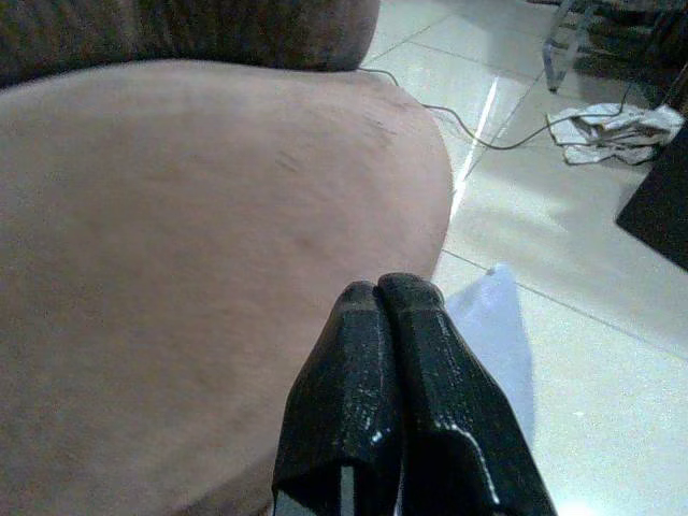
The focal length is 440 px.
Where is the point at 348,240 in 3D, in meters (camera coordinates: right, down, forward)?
(0.003, -0.015, 0.363)

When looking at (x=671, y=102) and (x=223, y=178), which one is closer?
(x=223, y=178)

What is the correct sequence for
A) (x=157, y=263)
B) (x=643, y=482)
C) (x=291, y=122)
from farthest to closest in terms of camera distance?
1. (x=643, y=482)
2. (x=291, y=122)
3. (x=157, y=263)

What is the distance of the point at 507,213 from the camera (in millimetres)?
1032

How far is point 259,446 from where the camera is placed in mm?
275

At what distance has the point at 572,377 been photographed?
2.470 ft

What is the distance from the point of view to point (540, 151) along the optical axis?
48.91 inches

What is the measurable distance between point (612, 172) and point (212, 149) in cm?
116.1

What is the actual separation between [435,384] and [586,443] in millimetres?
761

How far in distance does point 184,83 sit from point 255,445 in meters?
0.429

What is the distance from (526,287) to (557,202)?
320mm

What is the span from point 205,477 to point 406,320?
0.240 meters

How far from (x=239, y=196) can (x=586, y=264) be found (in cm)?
83.1

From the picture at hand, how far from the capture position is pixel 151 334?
27.2cm

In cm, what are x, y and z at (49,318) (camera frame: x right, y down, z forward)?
(-17.9, 3.7, 26.6)

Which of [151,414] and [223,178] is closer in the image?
[151,414]

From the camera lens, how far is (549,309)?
0.849m

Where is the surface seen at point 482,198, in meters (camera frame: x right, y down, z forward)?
(0.332, -0.145, 1.066)

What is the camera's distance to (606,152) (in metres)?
1.234

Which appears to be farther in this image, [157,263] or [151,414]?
[157,263]

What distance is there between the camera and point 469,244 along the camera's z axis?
3.112 ft

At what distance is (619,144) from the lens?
1225 mm

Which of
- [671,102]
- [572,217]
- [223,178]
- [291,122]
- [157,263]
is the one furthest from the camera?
[671,102]
